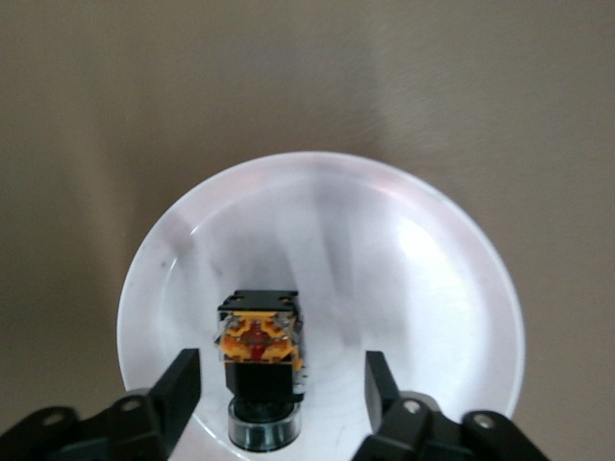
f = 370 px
[INFO] camera-to-pixel (125, 265) distance: 18.3 cm
[INFO] shallower of the plate at (423, 288) and pixel (432, 444): pixel (432, 444)
[INFO] pixel (378, 192) observed depth: 16.1 cm
